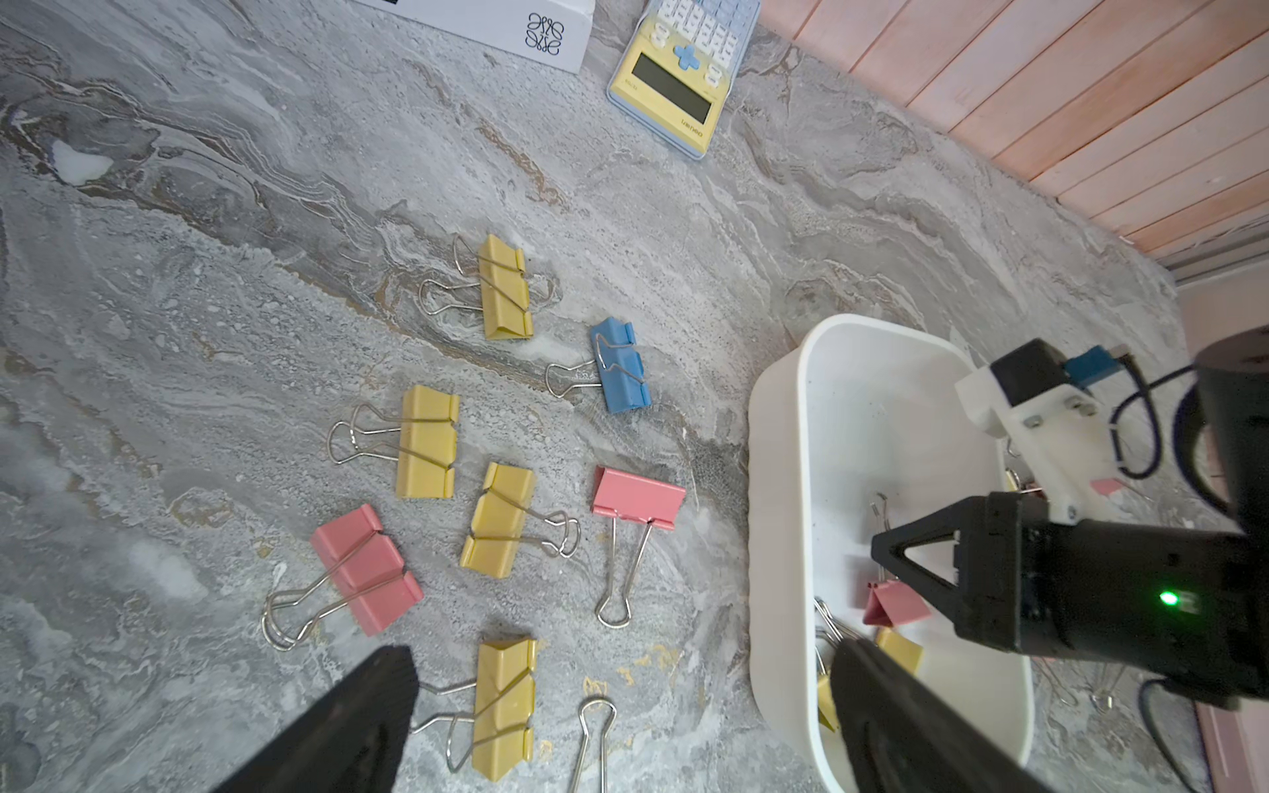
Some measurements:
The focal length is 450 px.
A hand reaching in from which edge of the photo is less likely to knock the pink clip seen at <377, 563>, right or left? Right.
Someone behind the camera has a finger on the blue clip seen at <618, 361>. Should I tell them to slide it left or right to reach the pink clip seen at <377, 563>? Left.
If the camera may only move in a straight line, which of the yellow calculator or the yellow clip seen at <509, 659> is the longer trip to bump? The yellow calculator.
